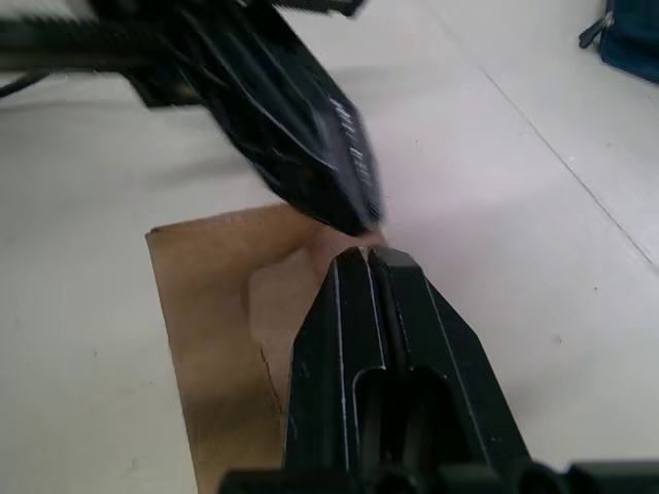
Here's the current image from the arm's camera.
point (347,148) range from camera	10.0 cm
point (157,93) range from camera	11.9 cm
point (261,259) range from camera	11.9 cm
